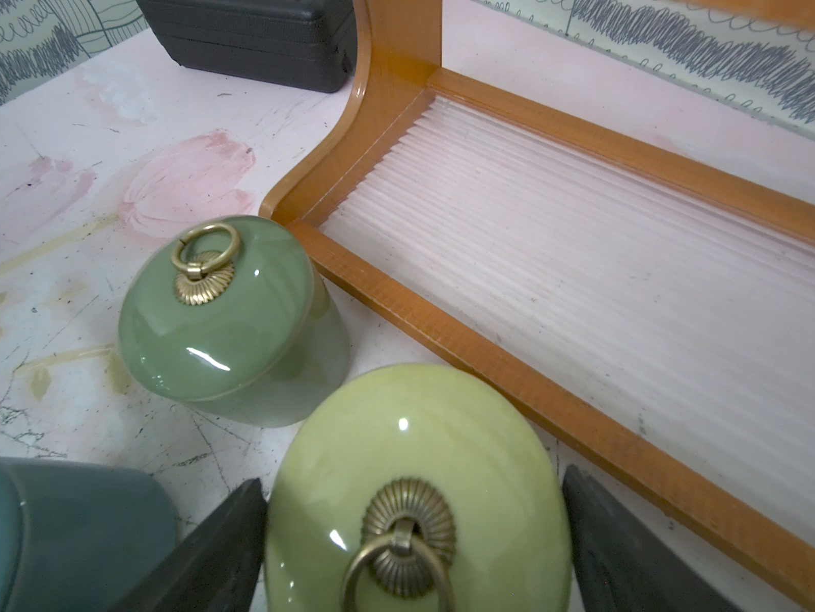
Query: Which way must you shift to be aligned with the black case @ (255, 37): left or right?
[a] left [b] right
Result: [a] left
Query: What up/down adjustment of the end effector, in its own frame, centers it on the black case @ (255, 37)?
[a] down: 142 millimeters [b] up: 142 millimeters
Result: [b] up: 142 millimeters
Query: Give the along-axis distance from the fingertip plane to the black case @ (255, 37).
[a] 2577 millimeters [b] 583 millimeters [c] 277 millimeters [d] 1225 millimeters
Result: [c] 277 millimeters
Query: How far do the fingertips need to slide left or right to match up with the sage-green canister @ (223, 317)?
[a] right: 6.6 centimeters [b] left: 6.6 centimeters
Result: [b] left: 6.6 centimeters
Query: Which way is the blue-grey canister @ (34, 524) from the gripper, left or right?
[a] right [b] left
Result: [b] left
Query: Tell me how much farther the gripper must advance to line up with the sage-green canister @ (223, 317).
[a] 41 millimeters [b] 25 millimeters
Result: [a] 41 millimeters
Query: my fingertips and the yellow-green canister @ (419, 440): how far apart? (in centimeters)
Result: 1.8 centimeters
